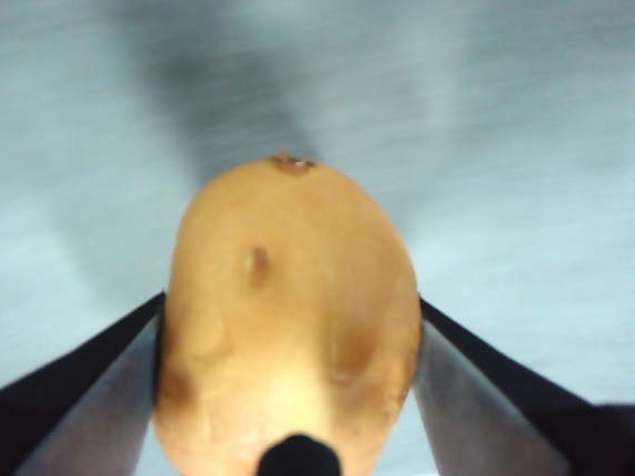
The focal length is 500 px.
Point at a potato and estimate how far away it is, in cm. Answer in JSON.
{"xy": [292, 320], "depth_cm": 8.7}
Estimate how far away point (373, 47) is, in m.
0.134
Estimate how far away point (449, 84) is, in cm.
13.9
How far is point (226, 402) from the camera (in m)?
0.088
